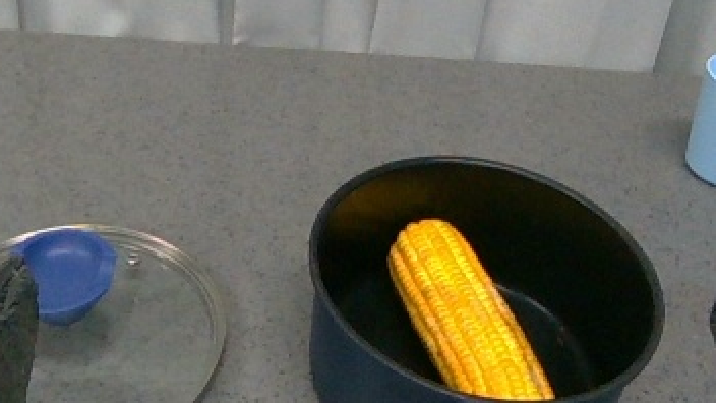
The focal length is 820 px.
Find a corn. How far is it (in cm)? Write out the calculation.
Position in the image: (479, 344)
Edge pixels: (423, 343), (501, 299)
Size in the image = √((501 - 423)² + (343 - 299)²) = 90 px
Physical size ≈ 4.4 cm
Distance = focal length · physical size / size in the image = 820 · 4.4 / 90 = 40.1 cm
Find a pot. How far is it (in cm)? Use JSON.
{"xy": [576, 279], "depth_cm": 44.4}
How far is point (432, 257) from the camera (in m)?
0.43
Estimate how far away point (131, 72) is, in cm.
68.6
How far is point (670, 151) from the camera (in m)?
0.64
